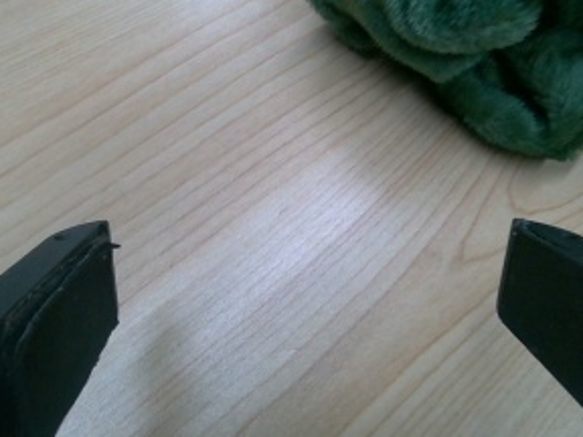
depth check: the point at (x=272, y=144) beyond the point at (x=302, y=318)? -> Yes.
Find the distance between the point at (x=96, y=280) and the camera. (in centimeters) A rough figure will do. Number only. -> 8
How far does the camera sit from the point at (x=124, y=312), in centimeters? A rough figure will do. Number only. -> 13
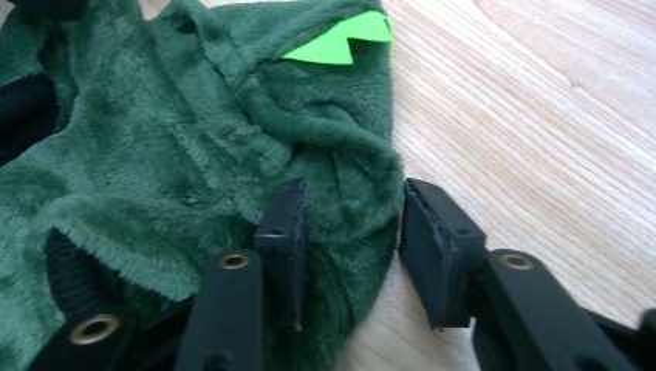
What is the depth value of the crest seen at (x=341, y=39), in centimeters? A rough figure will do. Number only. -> 10
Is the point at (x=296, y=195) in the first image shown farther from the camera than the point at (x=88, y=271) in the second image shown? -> Yes.
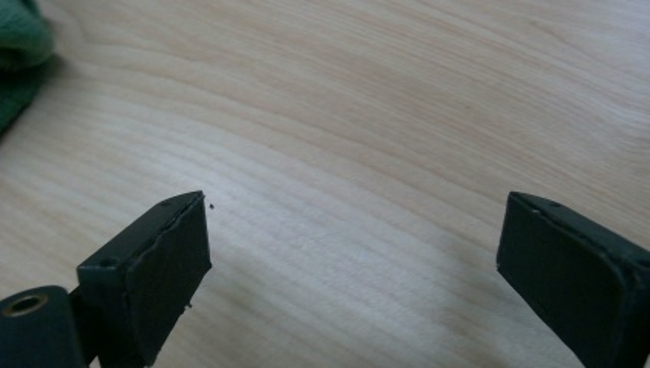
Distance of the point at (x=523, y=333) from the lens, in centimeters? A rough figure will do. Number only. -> 10
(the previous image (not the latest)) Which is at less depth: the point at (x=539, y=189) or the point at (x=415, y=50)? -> point at (x=539, y=189)
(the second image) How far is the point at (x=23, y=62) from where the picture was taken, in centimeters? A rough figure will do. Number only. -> 11
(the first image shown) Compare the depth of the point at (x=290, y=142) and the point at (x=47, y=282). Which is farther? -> point at (x=290, y=142)
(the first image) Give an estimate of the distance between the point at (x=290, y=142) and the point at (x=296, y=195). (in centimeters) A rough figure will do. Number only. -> 2
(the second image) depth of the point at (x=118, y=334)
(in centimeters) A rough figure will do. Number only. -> 5
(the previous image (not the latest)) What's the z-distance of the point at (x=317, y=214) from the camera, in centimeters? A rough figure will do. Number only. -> 9
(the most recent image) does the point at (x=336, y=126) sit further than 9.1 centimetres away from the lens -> Yes.
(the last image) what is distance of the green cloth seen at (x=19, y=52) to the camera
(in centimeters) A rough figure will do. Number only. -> 14
